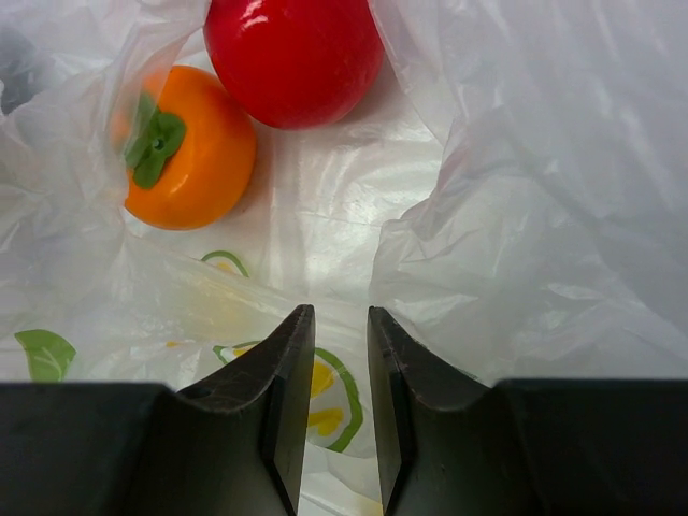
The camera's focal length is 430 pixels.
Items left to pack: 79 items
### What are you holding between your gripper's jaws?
Nothing

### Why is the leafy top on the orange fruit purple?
The leafy top on the orange fruit is actually green, not purple.

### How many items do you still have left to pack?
79 items

### Please report the distance between the lens and the red fruit at (292, 54).
0.167 meters.

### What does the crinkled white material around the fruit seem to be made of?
It seems to be made of thin, translucent plastic.

